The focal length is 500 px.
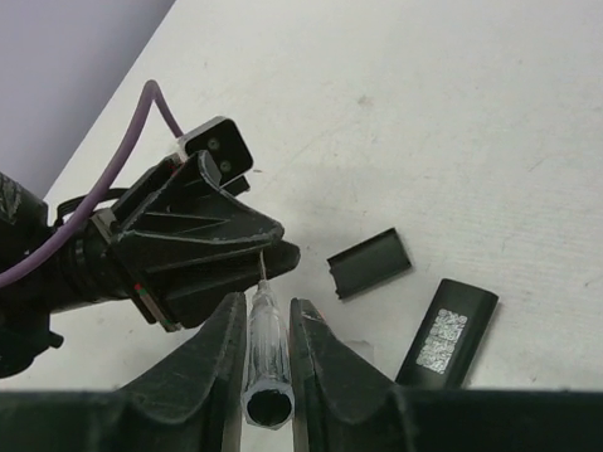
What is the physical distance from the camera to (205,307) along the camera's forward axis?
24.8 cm

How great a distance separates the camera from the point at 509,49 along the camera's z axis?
0.439 meters

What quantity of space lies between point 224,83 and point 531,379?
503 mm

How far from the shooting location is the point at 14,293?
294mm

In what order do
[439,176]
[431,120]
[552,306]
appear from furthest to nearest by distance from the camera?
[431,120] > [439,176] > [552,306]

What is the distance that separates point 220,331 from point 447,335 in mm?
240

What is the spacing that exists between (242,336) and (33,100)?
0.801 m

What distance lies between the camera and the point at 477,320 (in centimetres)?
31.4

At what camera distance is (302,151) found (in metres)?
0.501

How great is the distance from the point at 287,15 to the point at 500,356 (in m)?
0.515

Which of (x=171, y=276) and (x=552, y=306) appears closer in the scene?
(x=171, y=276)

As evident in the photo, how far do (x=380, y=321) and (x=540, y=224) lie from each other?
0.419ft

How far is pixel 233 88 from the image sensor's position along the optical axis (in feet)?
2.054

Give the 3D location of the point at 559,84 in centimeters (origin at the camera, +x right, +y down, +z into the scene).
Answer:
(19.9, -10.9, 39.6)

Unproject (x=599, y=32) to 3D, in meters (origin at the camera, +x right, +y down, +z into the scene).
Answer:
(0.234, -0.152, 0.404)

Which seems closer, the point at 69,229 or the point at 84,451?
the point at 84,451

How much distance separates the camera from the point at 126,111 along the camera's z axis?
74.0 centimetres

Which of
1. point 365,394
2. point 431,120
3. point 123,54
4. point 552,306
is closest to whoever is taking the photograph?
point 365,394

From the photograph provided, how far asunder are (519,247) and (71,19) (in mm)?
779

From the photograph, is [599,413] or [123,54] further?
[123,54]

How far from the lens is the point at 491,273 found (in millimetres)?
342

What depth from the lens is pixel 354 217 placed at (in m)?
0.425

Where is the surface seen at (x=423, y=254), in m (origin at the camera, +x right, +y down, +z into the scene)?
(0.091, 0.022, 0.375)
